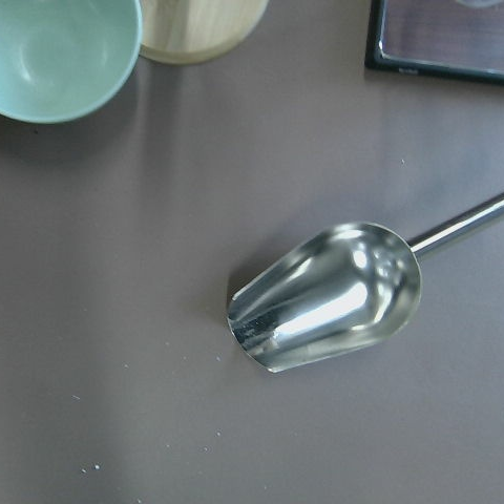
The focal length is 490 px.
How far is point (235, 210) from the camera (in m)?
0.397
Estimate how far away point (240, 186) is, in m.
0.397
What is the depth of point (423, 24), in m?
0.400
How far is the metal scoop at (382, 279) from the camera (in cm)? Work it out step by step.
True size ~ 8.7 cm
Opposite edges: (366, 222), (397, 329)
Apparent size = sqrt((397 - 366)**2 + (329 - 222)**2) = 111 px
Depth = focal length * true size / apparent size = 490 * 8.7 / 111 = 38.4 cm
